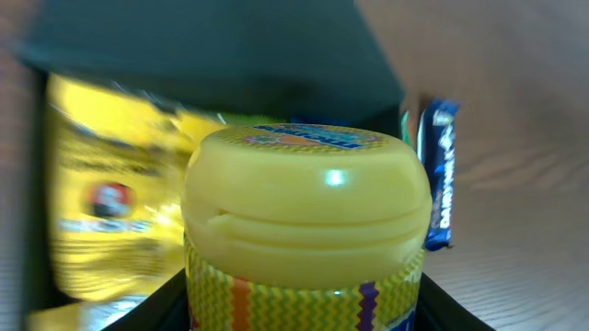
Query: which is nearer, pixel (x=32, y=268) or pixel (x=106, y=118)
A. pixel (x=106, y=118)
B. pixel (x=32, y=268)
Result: B
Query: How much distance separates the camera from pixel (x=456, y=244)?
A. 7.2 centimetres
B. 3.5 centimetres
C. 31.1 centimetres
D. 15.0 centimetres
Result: C
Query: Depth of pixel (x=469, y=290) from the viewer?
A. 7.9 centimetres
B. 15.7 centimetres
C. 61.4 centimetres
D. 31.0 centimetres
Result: D
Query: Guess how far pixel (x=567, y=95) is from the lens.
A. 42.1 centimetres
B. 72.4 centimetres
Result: A
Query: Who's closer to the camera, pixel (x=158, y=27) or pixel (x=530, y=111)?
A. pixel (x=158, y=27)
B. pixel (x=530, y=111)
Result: A
